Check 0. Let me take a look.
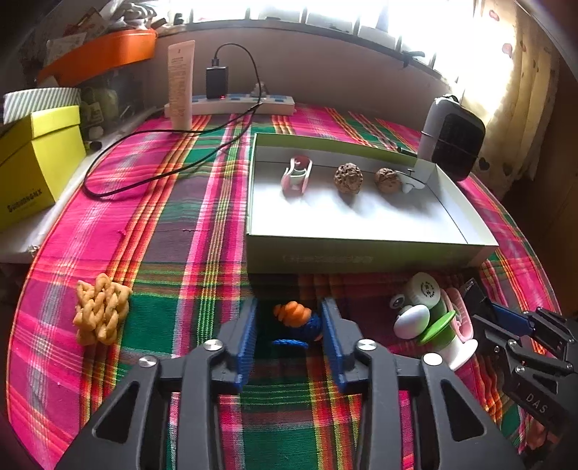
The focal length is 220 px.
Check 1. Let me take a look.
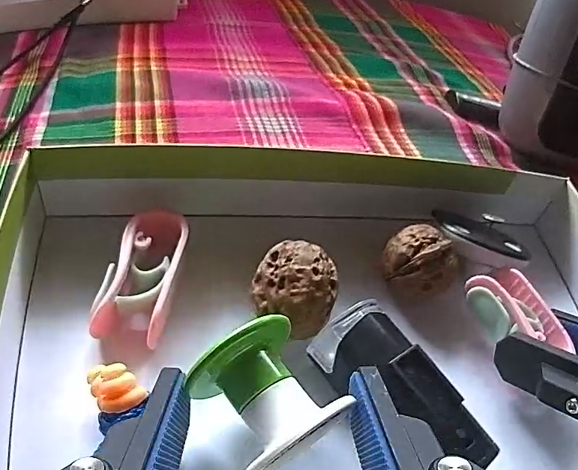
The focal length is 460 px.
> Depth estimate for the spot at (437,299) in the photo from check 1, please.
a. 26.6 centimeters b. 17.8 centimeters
b. 17.8 centimeters
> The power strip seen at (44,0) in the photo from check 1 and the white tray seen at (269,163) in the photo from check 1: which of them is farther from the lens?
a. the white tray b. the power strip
b. the power strip
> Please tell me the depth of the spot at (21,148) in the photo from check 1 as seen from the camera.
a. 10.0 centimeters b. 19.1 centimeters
b. 19.1 centimeters
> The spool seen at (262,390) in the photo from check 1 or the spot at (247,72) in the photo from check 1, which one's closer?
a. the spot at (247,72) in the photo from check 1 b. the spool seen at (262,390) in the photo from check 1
b. the spool seen at (262,390) in the photo from check 1
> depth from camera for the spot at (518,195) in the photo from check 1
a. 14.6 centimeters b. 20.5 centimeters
b. 20.5 centimeters
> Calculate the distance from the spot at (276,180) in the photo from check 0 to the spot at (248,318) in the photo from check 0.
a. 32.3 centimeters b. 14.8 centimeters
b. 14.8 centimeters
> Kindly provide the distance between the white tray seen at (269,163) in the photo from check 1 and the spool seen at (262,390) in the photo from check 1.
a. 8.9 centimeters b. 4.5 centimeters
a. 8.9 centimeters
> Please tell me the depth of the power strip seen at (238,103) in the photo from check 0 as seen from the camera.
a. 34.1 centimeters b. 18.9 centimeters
a. 34.1 centimeters
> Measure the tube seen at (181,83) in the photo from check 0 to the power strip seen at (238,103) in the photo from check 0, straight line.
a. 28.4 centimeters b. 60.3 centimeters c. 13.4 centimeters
c. 13.4 centimeters
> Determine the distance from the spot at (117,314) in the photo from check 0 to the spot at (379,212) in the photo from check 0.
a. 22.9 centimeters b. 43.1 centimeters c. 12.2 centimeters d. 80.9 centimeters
a. 22.9 centimeters
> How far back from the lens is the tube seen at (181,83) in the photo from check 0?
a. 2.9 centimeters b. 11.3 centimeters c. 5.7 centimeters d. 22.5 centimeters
d. 22.5 centimeters
